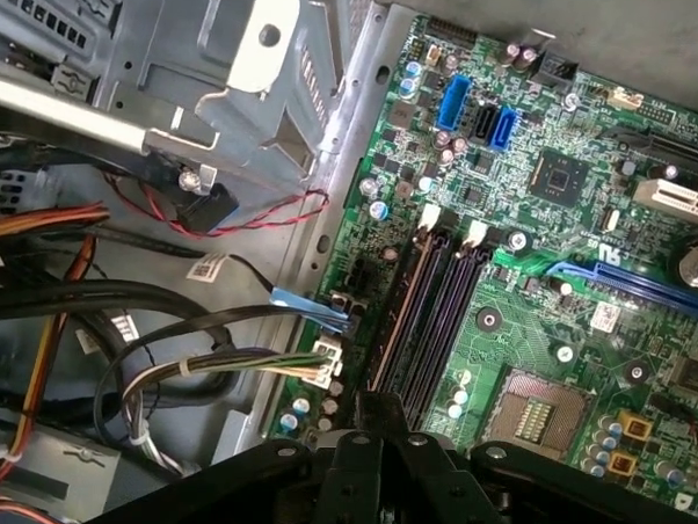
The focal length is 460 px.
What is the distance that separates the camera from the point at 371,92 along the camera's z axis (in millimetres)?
218

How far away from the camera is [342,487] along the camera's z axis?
87 millimetres

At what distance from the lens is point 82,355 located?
228mm

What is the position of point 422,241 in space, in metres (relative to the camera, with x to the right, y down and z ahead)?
(0.032, -0.009, 0.198)

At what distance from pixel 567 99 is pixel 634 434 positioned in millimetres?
158

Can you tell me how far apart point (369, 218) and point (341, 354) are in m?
0.063

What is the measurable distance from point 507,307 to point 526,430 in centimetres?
6.1

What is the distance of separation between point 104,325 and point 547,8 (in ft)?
0.723

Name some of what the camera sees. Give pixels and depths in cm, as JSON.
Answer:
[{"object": "white latches", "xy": [429, 218], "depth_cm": 19.3}, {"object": "processor socket", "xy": [537, 417], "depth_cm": 21.9}, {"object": "ram", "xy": [411, 313], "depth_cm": 20.9}]

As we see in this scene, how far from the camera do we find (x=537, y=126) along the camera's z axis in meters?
0.207

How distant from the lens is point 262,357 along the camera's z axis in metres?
0.167

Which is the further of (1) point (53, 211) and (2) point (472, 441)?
(2) point (472, 441)

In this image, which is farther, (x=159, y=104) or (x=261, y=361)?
(x=159, y=104)

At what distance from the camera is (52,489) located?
179 millimetres

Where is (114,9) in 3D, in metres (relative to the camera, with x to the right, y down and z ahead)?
(-0.109, -0.116, 0.210)

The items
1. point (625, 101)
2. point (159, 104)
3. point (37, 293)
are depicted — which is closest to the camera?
point (37, 293)

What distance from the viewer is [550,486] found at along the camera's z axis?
9.3 centimetres

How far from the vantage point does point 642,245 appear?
212mm
